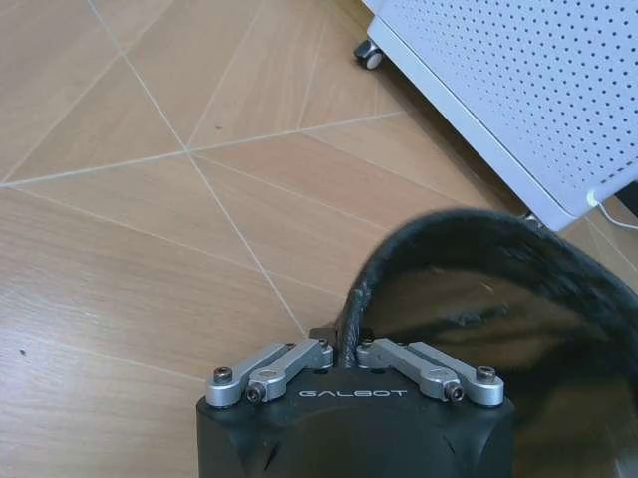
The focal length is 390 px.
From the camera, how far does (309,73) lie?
74.6 cm

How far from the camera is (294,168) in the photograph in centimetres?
59.5

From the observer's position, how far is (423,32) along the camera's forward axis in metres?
0.76

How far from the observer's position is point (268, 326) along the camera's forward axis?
445mm

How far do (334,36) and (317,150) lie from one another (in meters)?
0.38

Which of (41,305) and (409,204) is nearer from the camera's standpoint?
(41,305)

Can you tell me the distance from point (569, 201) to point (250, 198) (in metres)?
0.54

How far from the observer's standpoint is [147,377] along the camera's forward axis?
0.37 m

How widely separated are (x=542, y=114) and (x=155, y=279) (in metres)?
0.65

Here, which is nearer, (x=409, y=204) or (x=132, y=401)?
(x=132, y=401)

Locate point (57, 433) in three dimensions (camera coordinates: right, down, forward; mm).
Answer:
(-218, 156, 322)

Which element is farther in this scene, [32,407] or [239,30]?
[239,30]

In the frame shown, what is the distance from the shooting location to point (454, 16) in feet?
2.33

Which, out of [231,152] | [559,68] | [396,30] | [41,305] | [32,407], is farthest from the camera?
[396,30]

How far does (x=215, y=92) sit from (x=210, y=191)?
0.664 ft

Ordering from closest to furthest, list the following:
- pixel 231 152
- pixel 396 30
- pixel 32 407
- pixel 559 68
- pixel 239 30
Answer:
1. pixel 32 407
2. pixel 231 152
3. pixel 559 68
4. pixel 239 30
5. pixel 396 30

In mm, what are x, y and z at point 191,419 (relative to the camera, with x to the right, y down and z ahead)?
(-121, 163, 366)

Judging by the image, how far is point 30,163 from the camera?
0.44 metres

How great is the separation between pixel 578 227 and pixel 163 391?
87.5cm

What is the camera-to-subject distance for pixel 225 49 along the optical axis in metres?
0.69

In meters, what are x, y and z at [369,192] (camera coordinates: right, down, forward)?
(0.078, -0.084, 0.631)

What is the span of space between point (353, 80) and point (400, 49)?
12.2 cm

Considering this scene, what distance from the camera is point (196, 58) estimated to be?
0.64 m
